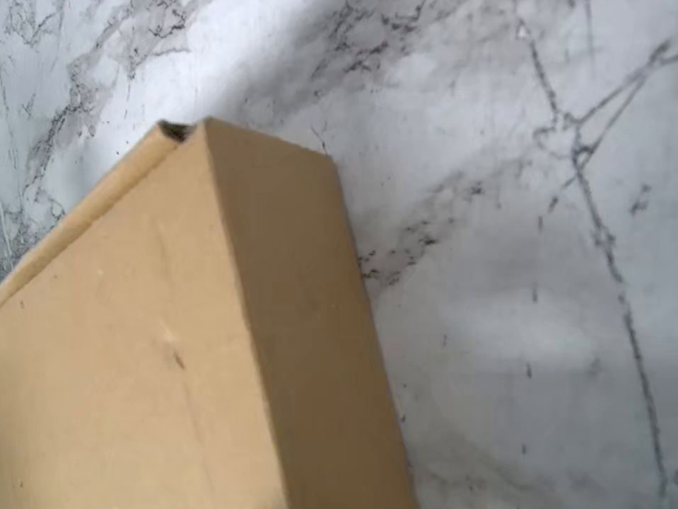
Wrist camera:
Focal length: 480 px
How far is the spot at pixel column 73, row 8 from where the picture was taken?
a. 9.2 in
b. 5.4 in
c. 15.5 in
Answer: a
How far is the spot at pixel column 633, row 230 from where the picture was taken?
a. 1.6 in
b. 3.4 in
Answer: b
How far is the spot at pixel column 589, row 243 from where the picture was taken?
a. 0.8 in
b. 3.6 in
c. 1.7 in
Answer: b
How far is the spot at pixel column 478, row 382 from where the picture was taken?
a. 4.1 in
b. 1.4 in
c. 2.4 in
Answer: a
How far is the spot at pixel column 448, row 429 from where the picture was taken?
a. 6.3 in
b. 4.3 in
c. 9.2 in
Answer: b
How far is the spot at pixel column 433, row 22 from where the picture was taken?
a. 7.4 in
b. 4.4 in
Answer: b
